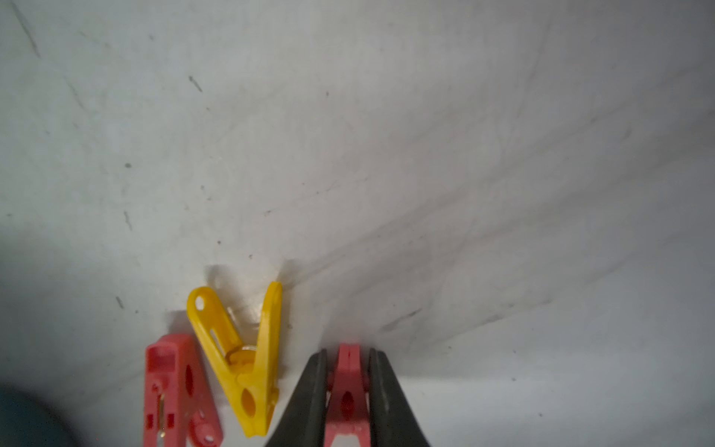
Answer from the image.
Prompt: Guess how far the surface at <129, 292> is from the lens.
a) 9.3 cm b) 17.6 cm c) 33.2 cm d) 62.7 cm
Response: a

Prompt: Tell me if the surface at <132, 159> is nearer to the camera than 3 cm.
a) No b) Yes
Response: a

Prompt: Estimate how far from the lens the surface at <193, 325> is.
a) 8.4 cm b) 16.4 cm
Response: a

